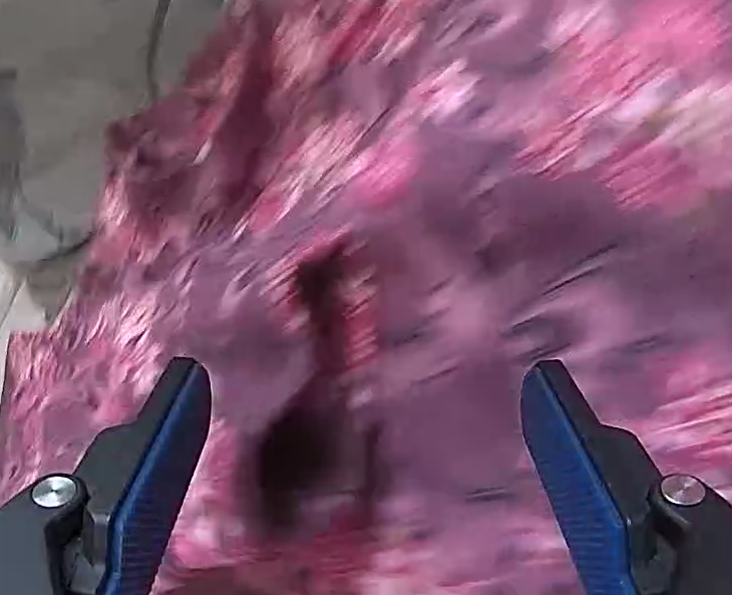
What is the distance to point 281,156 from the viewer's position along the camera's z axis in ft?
0.696

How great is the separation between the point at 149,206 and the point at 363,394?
145mm

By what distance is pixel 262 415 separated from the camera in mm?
160

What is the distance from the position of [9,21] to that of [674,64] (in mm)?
320

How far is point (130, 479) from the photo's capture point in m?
0.083

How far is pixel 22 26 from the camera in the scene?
270 millimetres

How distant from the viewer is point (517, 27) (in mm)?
145

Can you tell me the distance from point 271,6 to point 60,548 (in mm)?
212

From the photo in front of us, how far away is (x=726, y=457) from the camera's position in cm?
8.8

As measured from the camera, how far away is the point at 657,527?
0.074 m

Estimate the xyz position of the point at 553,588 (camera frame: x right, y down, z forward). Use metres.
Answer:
(0.035, 0.056, 0.105)

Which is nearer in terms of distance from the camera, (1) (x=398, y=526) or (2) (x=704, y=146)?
(2) (x=704, y=146)

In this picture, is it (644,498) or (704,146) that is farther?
(704,146)

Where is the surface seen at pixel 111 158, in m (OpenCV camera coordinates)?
(-0.122, -0.064, 0.272)

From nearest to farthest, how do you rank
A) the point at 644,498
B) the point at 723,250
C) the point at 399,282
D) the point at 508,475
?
1. the point at 644,498
2. the point at 723,250
3. the point at 508,475
4. the point at 399,282

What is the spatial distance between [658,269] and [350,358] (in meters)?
0.078

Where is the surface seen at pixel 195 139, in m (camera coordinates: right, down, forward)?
(-0.069, -0.062, 0.237)

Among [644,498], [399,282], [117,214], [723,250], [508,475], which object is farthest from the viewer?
[117,214]

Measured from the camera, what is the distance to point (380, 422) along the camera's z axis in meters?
0.147

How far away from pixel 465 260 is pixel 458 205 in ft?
0.048

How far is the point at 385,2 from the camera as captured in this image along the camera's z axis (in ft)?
0.634

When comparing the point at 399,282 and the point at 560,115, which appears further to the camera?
the point at 399,282

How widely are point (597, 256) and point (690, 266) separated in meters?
0.020
